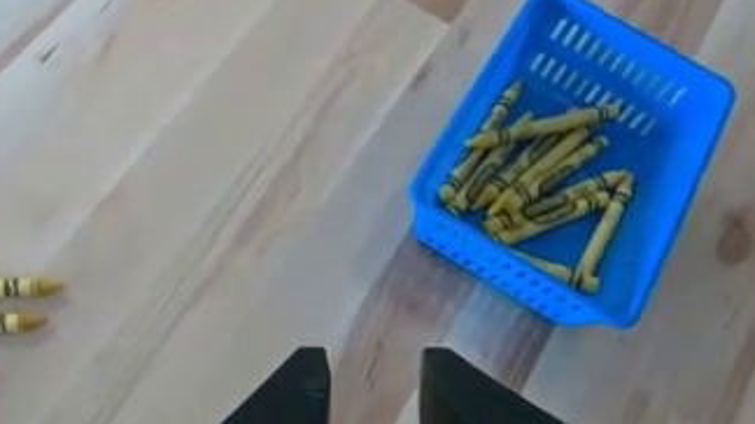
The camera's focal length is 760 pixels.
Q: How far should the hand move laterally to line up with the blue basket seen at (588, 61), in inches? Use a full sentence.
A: The side offset from the fingertips to the blue basket seen at (588, 61) works out to 5.4 inches right.
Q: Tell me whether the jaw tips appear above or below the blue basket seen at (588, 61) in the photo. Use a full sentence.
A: The jaw tips appear below the blue basket seen at (588, 61) in the photo.
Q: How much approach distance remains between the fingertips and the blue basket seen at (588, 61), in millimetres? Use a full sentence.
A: Counting only the direction the gripper points, the blue basket seen at (588, 61) is ahead of the jaw tips by 319 millimetres.
